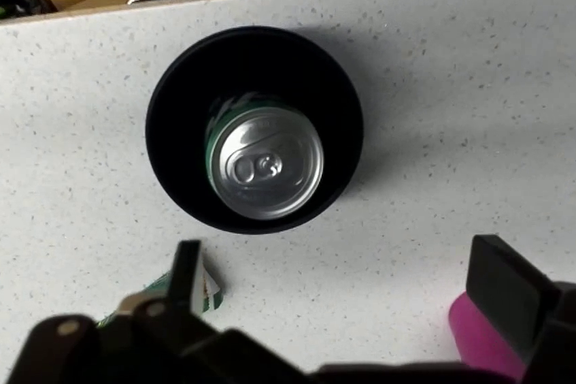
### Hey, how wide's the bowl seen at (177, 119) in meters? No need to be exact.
Something like 0.12 meters.

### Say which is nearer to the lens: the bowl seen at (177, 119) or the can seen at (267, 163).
Looks like the can.

